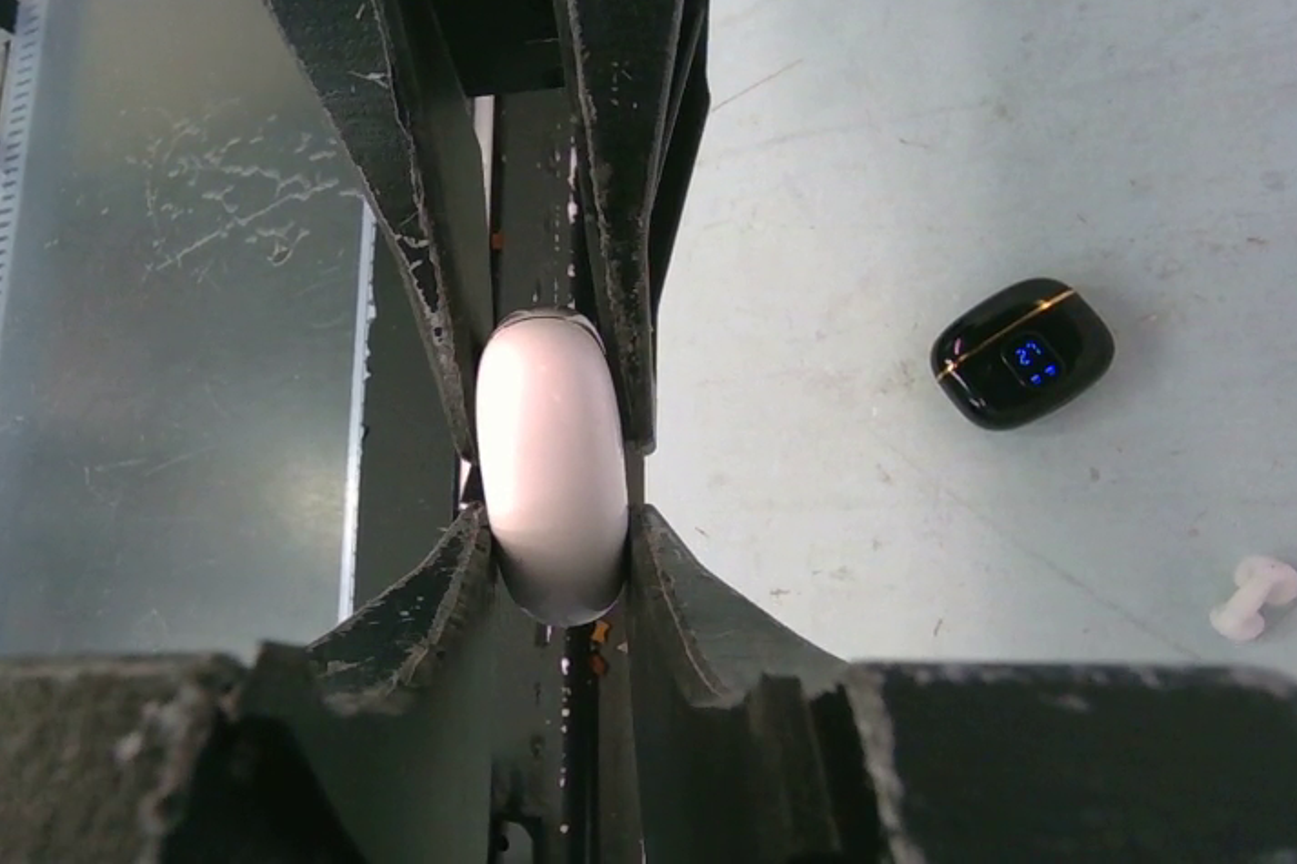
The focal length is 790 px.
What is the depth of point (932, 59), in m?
0.317
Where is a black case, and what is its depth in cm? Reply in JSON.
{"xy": [1023, 353], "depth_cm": 26.7}
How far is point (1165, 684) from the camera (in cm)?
3.4
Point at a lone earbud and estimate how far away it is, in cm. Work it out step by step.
Position in the image: (1256, 595)
Edges: (1217, 631), (1286, 562)
Span in pixels = √((1286 − 1217)² + (631 − 562)²) = 98 px
Physical span ≈ 2.8 cm
Distance = focal length × physical span / span in pixels = 790 × 2.8 / 98 = 22.6 cm
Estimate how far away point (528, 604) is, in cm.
12.7
